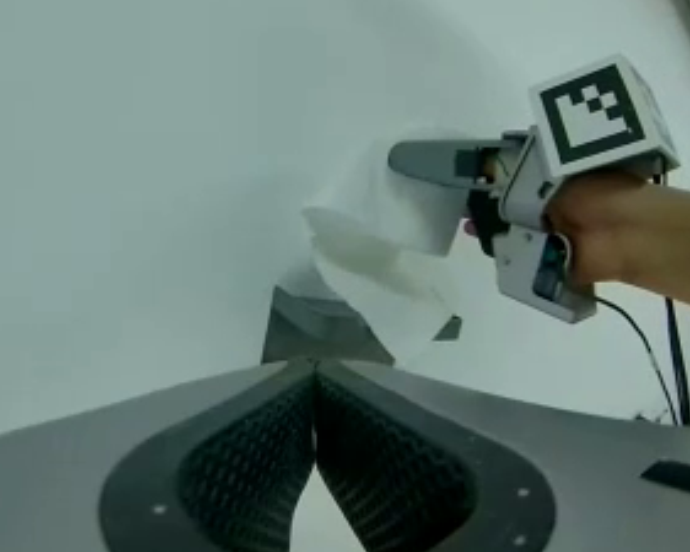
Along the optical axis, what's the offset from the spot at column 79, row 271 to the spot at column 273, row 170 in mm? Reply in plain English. The spot at column 273, row 170 sits 72 millimeters further back.
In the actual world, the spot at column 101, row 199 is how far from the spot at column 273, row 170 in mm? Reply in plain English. Roughly 157 millimeters.
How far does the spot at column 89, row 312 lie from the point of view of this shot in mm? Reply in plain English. Estimated at 274 millimeters.
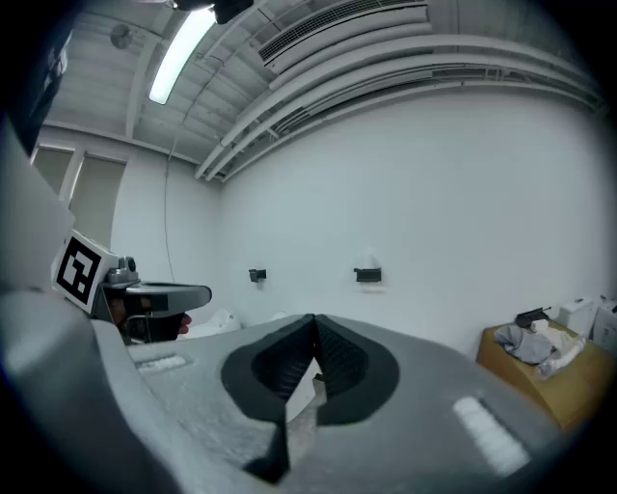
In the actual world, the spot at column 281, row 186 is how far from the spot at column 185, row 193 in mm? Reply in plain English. Roughly 1678 millimeters.
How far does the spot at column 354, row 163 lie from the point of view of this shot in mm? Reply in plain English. Estimated at 1075 millimeters.
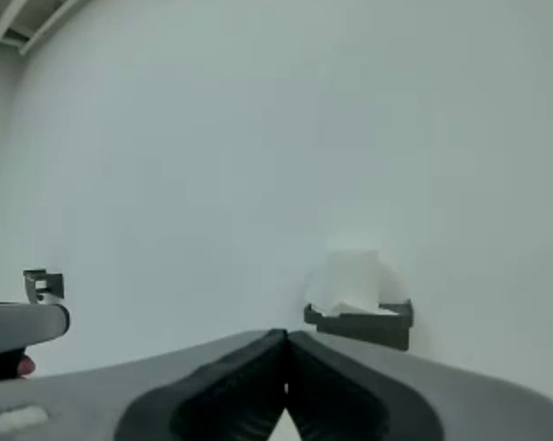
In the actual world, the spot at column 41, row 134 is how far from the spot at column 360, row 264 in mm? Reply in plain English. Roughly 1537 millimeters.
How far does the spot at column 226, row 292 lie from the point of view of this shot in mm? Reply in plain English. Estimated at 585 millimeters.
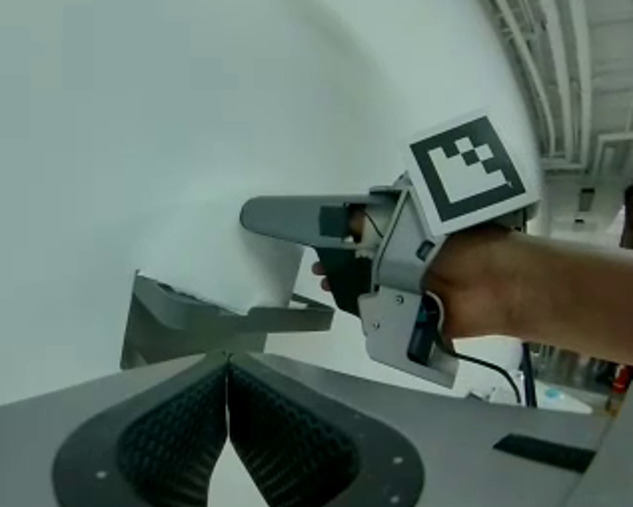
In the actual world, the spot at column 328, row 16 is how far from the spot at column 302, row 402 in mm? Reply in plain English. Roughly 494 millimeters.
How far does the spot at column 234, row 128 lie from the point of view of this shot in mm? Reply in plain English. Estimated at 289 millimeters.
